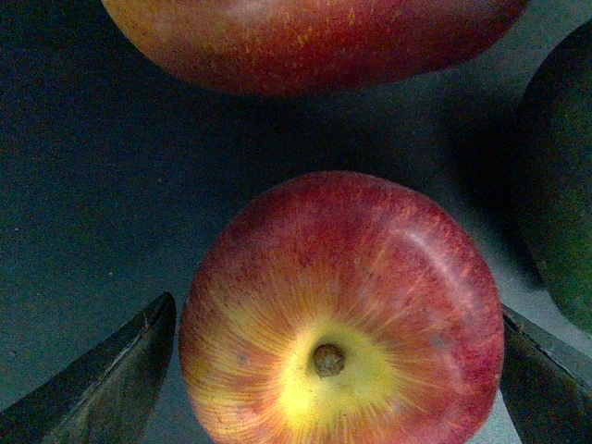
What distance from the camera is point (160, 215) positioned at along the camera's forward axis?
0.131 meters

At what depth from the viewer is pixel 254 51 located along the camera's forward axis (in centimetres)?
7.5

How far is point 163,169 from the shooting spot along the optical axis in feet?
0.428

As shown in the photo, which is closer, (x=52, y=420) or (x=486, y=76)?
(x=52, y=420)

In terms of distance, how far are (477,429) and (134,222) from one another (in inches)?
4.67

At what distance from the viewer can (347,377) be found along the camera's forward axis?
7.4 cm

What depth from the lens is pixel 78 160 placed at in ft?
0.432

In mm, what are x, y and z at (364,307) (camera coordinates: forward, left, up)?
(69, -13, -15)

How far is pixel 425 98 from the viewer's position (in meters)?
0.127

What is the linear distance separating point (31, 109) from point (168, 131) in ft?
0.168

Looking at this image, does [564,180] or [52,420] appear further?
[564,180]

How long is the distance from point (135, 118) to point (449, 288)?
0.385ft

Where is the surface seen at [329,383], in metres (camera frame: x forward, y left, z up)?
(0.075, -0.007, -0.032)

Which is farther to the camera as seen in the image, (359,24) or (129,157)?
(129,157)

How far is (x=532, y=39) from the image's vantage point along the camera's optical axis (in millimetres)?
124

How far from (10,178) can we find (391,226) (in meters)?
0.138

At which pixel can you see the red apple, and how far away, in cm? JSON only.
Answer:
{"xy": [371, 267], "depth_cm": 6.8}

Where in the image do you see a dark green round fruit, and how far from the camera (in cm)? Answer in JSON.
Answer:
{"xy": [564, 185], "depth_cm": 8.6}

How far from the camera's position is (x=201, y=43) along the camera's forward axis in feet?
0.248
